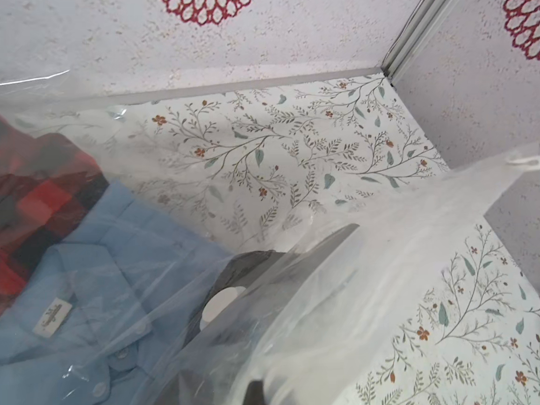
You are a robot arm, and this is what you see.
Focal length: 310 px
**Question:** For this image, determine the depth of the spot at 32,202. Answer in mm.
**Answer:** 346

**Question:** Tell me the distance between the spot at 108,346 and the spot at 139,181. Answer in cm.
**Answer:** 18.3

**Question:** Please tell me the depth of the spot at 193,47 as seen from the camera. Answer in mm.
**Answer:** 482

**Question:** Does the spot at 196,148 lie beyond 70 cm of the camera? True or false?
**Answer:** False

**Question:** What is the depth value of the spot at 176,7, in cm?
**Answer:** 42.4

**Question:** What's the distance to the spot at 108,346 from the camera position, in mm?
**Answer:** 316

